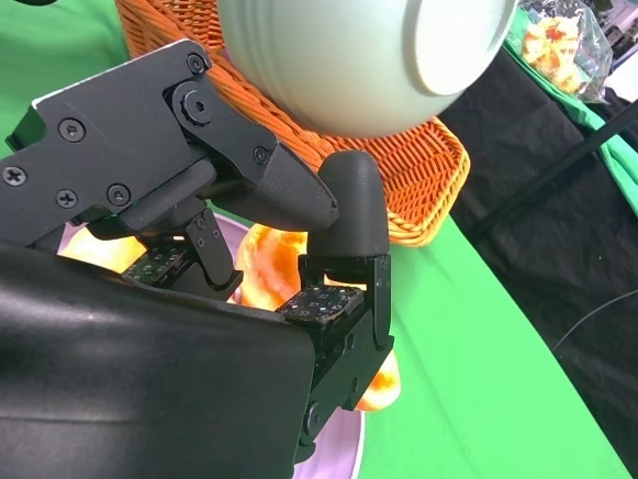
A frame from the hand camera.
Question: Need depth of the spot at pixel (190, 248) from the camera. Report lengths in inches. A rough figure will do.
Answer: Approximately 6 inches

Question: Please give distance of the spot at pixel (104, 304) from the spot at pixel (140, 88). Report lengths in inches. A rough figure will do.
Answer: Approximately 2 inches

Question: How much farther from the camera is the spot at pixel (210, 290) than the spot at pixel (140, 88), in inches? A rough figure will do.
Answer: Approximately 3 inches

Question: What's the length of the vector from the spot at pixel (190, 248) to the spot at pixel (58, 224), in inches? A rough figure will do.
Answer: Approximately 3 inches

